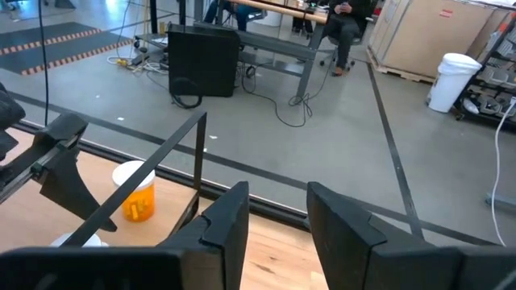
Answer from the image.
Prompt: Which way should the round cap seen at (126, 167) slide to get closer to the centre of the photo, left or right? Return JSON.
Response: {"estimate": "right"}

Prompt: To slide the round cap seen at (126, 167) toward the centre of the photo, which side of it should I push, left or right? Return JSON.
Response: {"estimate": "left"}

